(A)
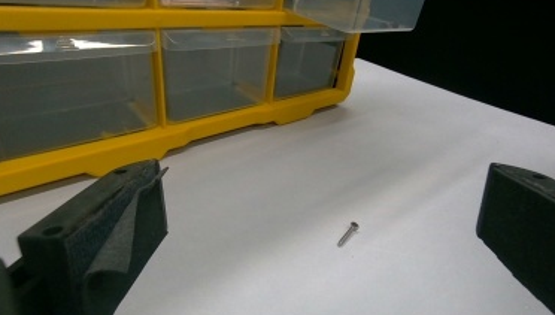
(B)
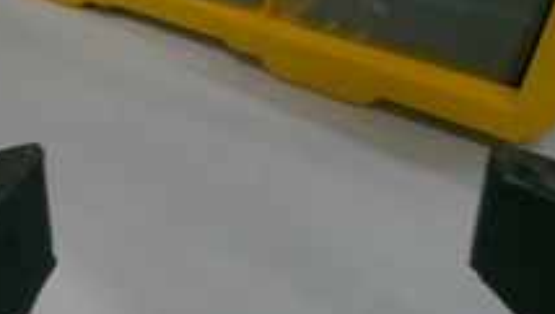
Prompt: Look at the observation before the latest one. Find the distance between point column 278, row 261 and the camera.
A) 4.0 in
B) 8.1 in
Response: B

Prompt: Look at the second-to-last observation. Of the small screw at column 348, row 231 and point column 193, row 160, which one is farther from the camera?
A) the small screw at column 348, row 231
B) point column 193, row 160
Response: B

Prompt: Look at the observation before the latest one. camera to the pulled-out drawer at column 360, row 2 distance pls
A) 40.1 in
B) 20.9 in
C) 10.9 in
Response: C

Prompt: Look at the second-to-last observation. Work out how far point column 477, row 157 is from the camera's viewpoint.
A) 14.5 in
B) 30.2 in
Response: A

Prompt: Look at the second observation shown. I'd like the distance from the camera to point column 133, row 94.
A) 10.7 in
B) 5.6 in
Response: A

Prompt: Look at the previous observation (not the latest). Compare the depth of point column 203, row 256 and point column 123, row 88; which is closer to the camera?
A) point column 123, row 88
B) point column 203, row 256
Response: B

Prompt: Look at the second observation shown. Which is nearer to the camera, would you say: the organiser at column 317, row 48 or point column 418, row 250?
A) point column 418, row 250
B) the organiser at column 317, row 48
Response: A

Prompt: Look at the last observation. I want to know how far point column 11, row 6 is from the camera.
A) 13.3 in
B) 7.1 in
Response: A

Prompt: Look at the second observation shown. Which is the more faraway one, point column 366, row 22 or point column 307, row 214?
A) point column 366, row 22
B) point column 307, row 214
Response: A

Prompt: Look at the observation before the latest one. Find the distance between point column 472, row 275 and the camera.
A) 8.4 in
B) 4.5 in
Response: A

